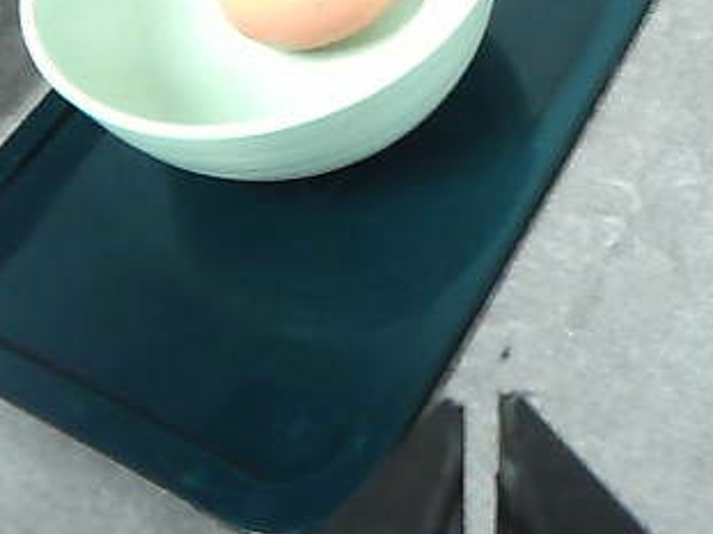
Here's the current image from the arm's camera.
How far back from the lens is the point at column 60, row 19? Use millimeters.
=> 291 mm
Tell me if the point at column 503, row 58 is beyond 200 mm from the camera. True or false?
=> true
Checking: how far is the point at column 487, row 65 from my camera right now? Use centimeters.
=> 31.9 cm
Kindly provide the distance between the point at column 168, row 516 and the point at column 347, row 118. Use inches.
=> 4.3 in
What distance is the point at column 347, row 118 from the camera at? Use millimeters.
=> 254 mm
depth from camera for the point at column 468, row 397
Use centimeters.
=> 27.2 cm
